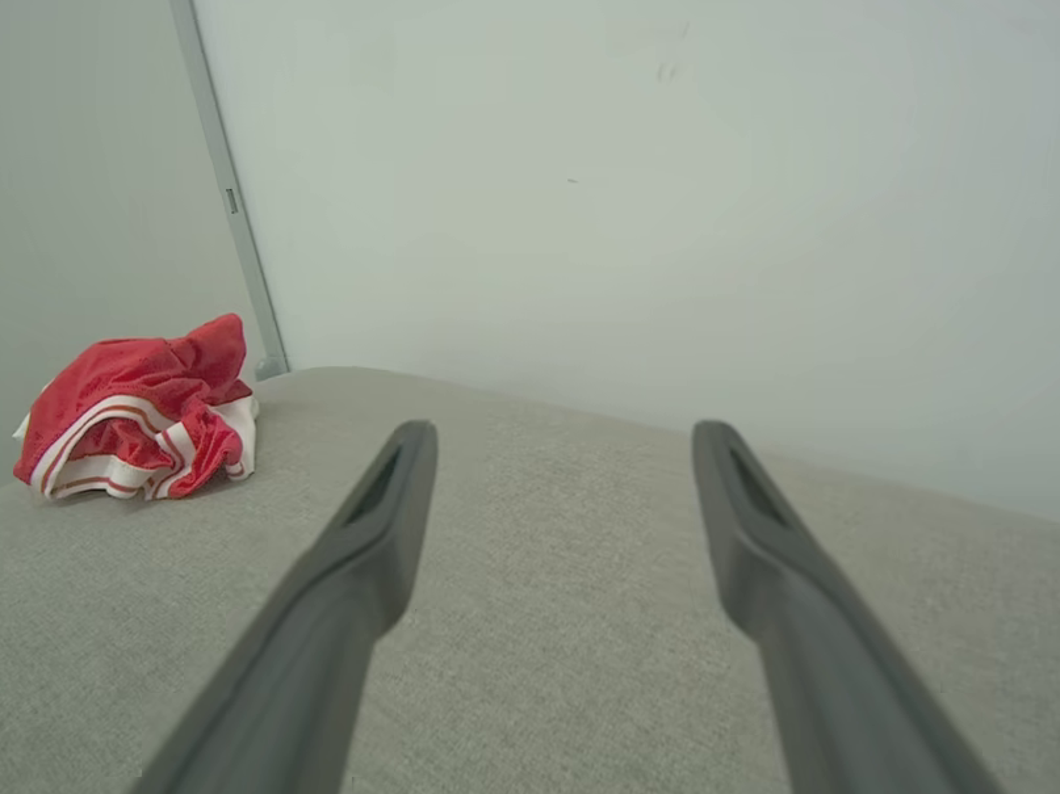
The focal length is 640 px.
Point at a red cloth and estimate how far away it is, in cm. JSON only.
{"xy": [138, 424], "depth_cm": 42.6}
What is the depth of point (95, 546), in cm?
38.6
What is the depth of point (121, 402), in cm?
41.7
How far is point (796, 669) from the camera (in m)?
0.069
